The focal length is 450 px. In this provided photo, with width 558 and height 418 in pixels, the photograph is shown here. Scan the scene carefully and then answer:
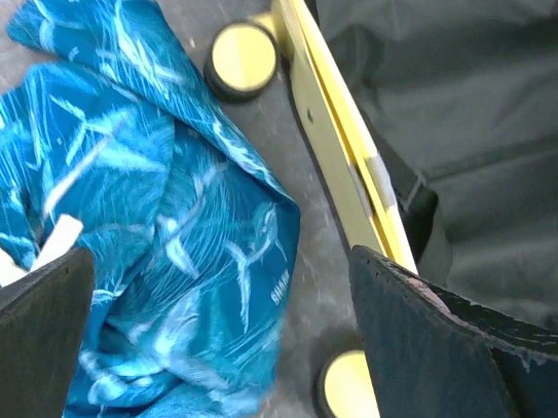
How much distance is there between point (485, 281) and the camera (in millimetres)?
348

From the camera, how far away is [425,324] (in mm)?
97

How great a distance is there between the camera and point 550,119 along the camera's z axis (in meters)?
0.400

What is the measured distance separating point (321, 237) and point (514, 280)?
0.144m

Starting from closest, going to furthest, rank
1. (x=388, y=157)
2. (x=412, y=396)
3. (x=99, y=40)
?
(x=412, y=396) → (x=99, y=40) → (x=388, y=157)

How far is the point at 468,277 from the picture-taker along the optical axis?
34.5 cm

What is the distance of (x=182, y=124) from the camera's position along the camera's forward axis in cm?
31.9

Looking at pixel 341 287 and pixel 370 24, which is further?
pixel 370 24

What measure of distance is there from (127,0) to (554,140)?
369 millimetres

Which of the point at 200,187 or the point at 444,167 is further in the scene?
the point at 444,167

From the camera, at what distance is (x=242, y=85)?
321 mm

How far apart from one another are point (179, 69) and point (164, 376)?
214 mm

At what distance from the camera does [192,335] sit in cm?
25.9

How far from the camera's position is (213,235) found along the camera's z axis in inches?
11.71

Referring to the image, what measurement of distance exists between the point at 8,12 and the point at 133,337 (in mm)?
296

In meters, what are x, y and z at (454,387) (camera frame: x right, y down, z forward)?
(0.032, 0.033, 0.086)

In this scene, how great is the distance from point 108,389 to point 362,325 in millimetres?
188

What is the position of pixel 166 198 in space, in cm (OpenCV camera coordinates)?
(-7.9, -0.7, 30.3)

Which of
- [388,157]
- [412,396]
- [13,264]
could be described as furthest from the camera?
[388,157]

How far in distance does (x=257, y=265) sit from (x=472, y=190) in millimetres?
191

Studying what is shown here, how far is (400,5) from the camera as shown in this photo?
382 mm

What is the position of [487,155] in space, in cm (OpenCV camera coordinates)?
(16.8, -4.4, 38.4)

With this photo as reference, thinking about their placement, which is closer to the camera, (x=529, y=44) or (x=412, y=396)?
(x=412, y=396)
